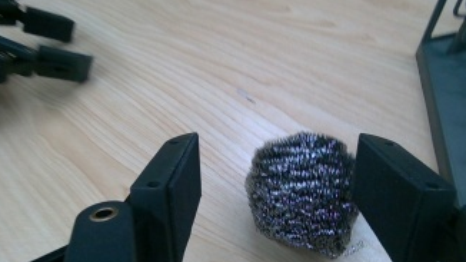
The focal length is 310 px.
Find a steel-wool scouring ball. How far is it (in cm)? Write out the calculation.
Location: (298, 185)
Edge pixels: (287, 243), (320, 135)
Span in the image = sqrt((320 - 287)^2 + (243 - 135)^2) = 113 px
Real span: about 5.1 cm
Distance from the camera = focal length * real span / span in the image = 310 * 5.1 / 113 = 14.0 cm
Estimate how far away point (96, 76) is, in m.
0.27
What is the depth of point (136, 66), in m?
0.27
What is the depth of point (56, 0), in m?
0.36
